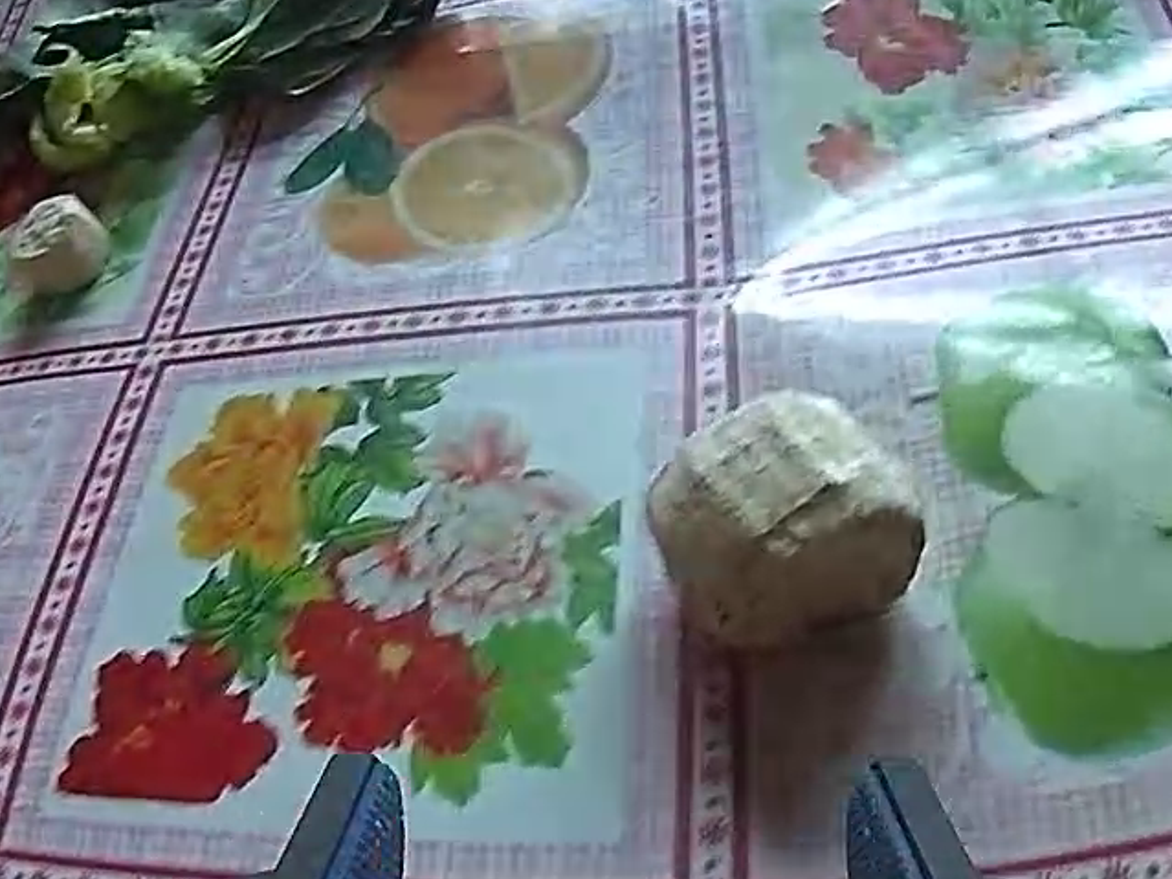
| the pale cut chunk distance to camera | 5.7 inches |
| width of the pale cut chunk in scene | 1.4 inches |
